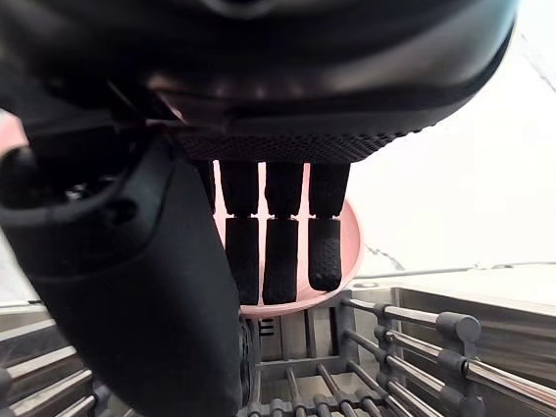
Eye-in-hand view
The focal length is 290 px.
From the viewpoint of this photo, pixel x=318, y=252 is 0.140 meters away.
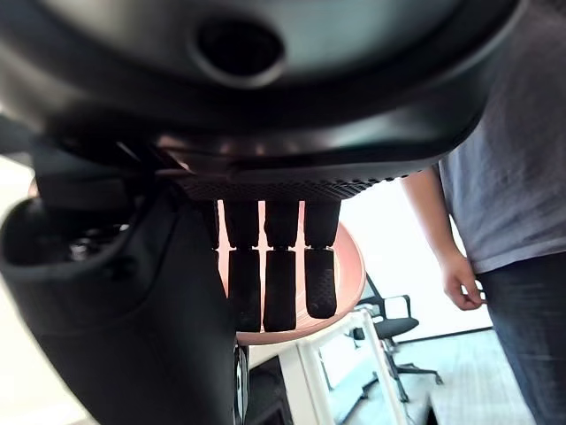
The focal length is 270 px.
From the viewpoint of this photo, pixel x=114, y=357 is 0.049 meters away.
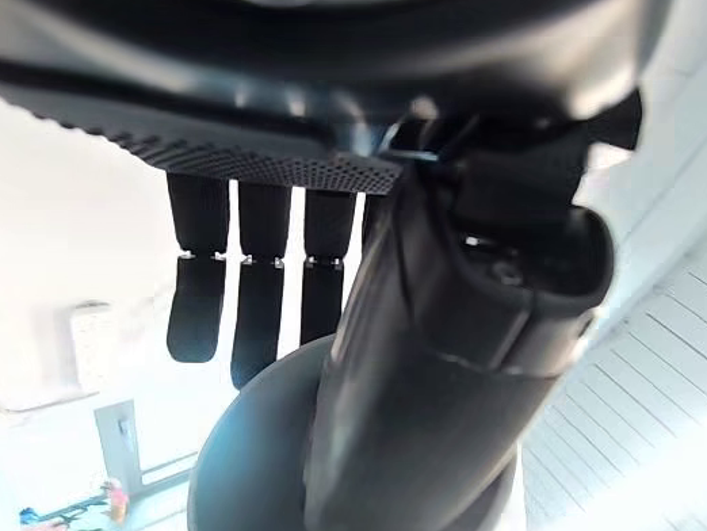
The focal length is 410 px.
From the viewpoint of this photo, pixel x=297, y=426 is 0.091 meters away.
